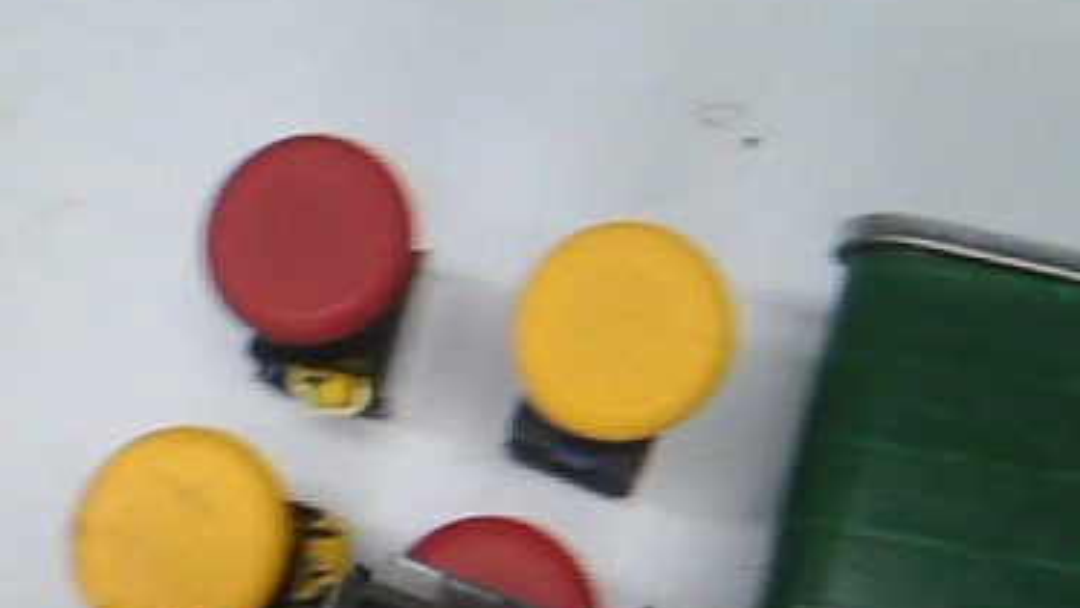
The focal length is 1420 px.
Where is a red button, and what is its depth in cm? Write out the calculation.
Location: (311, 221)
Edges: (309, 137), (309, 343)
Span in pixels = 343 - 137 = 206 px
Actual span ~ 3.7 cm
Distance = focal length * actual span / span in pixels = 1420 * 3.7 / 206 = 25.5 cm
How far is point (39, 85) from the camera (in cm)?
34.3
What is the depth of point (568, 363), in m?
0.241
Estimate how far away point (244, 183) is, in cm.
25.3
